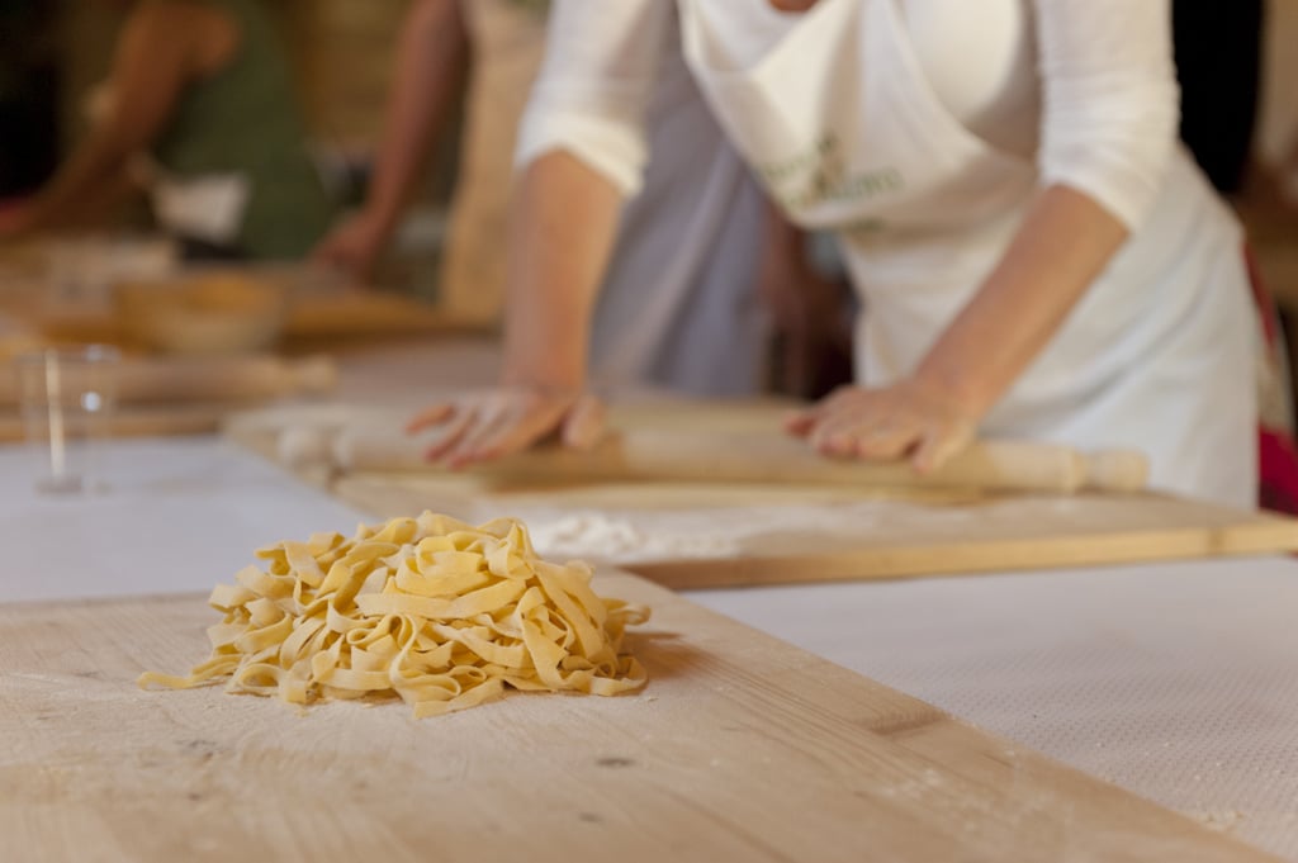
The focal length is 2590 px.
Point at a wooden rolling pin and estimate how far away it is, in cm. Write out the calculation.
Location: (734, 460)
Edge pixels: (279, 453), (1142, 473)
Span in pixels = sqrt((1142 - 279)^2 + (473 - 453)^2) = 863 px
Physical span: about 78.0 cm
Distance from the camera = focal length * physical span / span in pixels = 2590 * 78.0 / 863 = 234.1 cm
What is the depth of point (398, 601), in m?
1.689
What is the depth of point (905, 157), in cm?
252.1
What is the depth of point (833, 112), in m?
2.545
